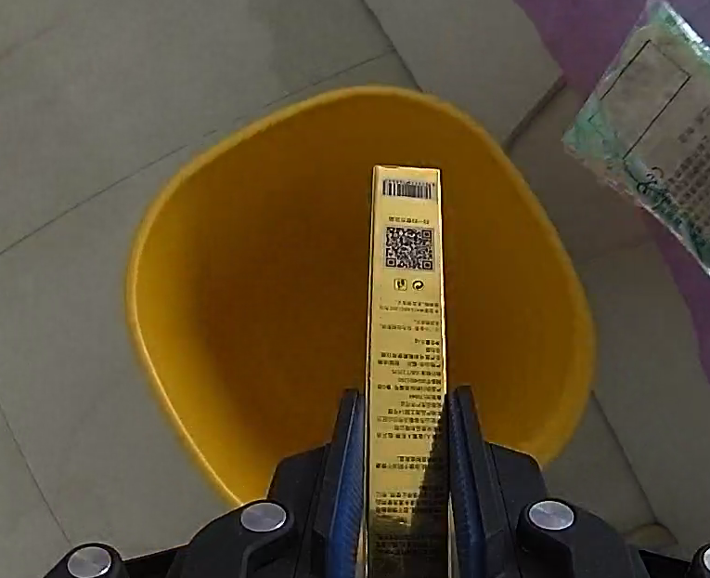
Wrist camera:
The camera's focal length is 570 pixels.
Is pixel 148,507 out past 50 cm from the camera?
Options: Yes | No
Yes
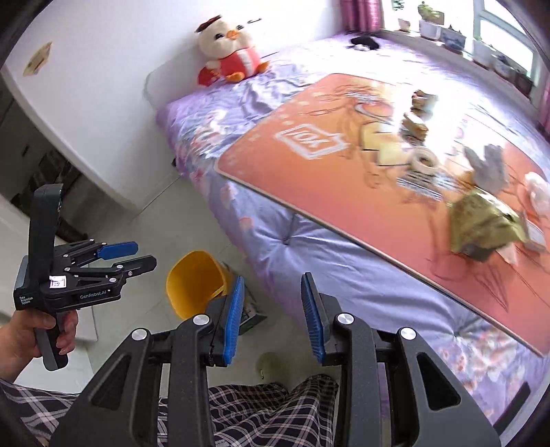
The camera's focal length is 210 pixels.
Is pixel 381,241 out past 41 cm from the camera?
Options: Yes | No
No
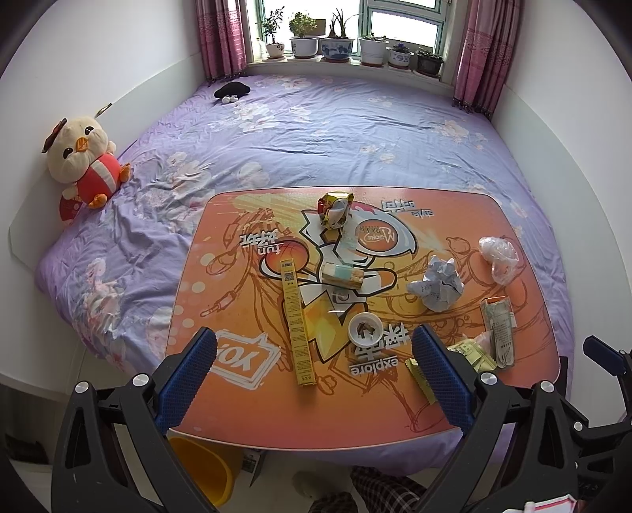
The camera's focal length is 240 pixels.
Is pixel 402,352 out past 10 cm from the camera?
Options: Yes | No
Yes
